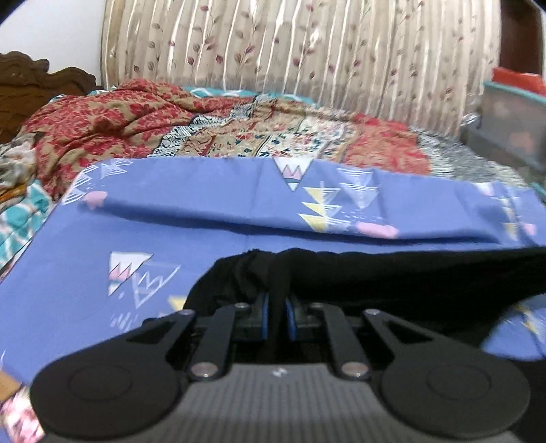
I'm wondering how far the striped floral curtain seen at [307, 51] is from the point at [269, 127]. 0.634 m
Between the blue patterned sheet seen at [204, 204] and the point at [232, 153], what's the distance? 0.150 m
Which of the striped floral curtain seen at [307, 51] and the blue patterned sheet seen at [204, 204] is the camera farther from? the striped floral curtain
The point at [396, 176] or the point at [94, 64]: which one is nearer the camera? the point at [396, 176]
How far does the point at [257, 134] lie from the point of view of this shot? 0.577 m
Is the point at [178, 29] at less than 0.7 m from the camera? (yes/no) no
